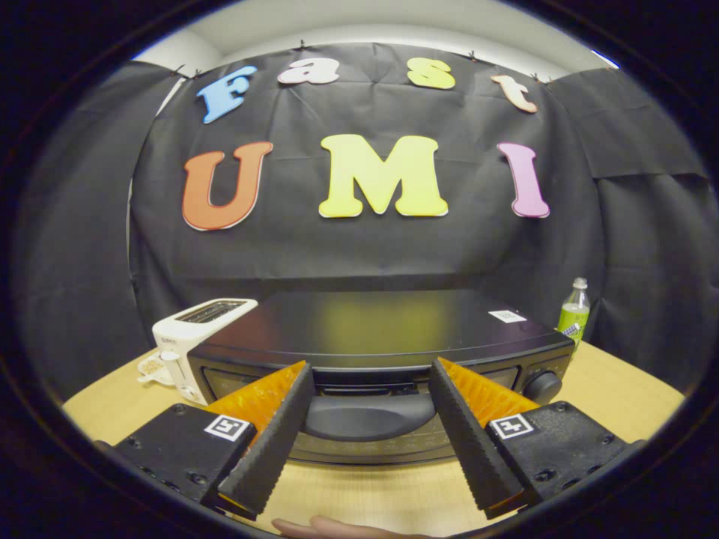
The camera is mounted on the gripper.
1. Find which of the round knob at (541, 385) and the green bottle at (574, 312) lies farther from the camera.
The green bottle.
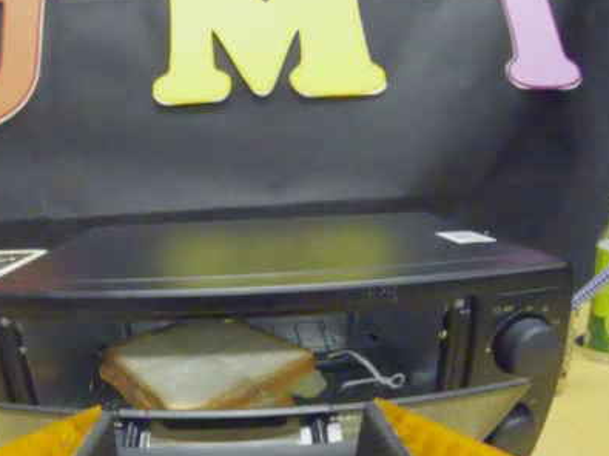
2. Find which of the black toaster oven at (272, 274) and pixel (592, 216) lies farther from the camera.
Pixel (592, 216).
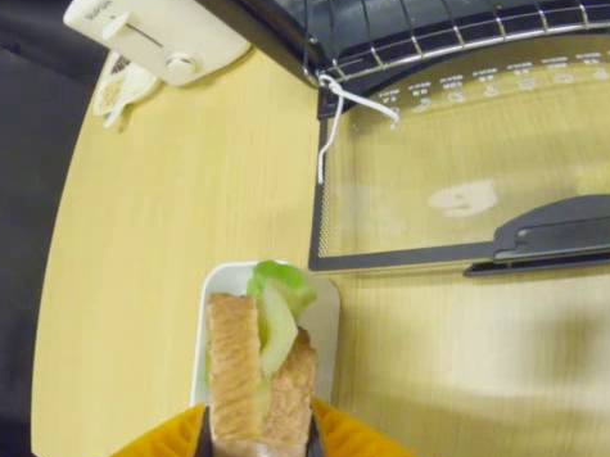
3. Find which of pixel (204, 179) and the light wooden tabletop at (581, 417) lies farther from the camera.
Pixel (204, 179).
